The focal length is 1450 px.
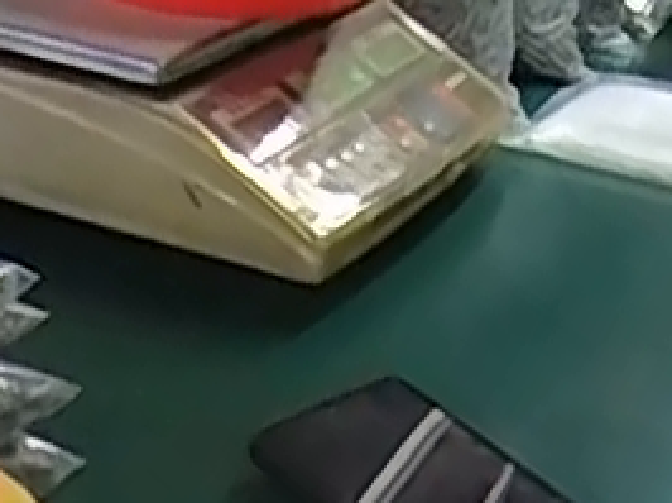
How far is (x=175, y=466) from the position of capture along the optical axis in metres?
0.79

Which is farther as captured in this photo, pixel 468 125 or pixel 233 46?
pixel 468 125

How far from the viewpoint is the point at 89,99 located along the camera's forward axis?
70.9 centimetres

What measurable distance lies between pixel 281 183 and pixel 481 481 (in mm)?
212

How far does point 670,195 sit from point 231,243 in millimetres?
305

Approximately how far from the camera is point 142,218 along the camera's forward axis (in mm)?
720

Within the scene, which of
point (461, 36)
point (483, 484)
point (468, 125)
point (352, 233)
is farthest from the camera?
point (461, 36)

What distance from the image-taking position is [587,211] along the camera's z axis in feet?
2.91

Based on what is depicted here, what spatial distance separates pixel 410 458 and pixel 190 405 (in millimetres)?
248

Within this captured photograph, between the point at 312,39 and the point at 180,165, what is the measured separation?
0.16 meters

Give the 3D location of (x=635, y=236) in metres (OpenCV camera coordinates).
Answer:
(0.180, -0.009, 0.863)

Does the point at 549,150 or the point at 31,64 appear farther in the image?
the point at 549,150

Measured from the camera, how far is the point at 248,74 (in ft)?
2.47

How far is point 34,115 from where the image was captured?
0.72 m

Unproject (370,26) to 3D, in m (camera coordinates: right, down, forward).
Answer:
(0.020, -0.133, 0.855)

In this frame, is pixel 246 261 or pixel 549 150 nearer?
pixel 246 261

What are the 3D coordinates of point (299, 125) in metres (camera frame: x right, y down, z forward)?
(-0.018, -0.064, 0.729)

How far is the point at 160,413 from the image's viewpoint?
78.2 cm

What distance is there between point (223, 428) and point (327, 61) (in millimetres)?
207

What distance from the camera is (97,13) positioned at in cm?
74.8

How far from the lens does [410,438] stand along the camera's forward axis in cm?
56.7

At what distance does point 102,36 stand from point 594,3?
516 millimetres

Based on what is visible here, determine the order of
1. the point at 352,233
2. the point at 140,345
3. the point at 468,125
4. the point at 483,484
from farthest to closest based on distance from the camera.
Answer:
the point at 468,125
the point at 140,345
the point at 352,233
the point at 483,484
